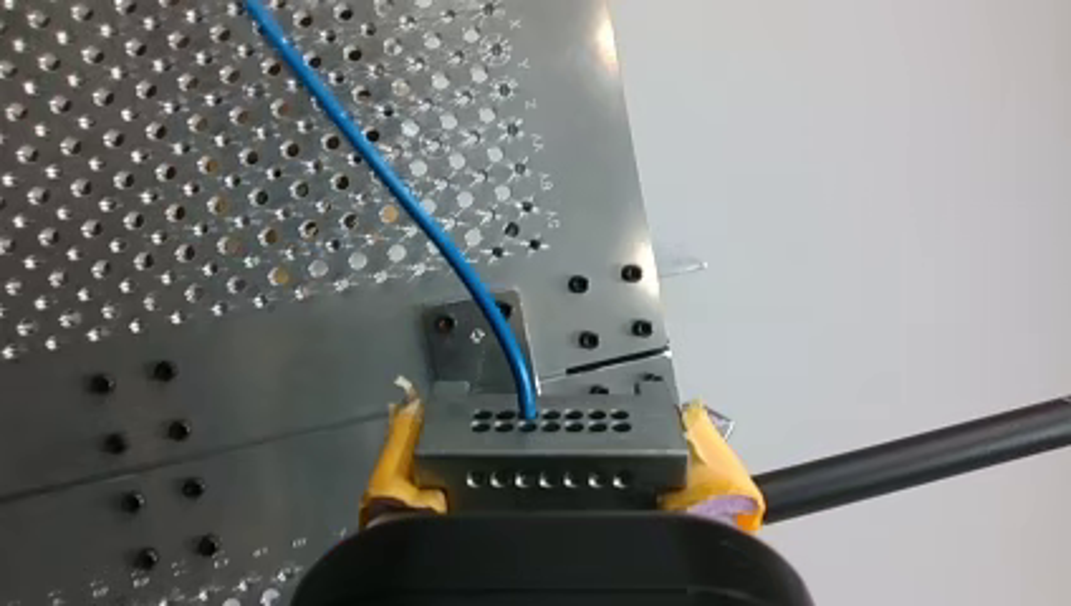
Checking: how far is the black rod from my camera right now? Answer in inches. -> 18.0 inches.
